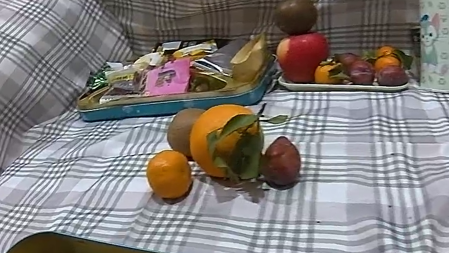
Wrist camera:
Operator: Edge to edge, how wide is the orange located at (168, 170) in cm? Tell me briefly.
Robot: 4.2cm
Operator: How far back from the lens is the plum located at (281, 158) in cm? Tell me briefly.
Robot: Roughly 33.5cm.
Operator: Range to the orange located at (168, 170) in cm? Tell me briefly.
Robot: 33.7cm or so.
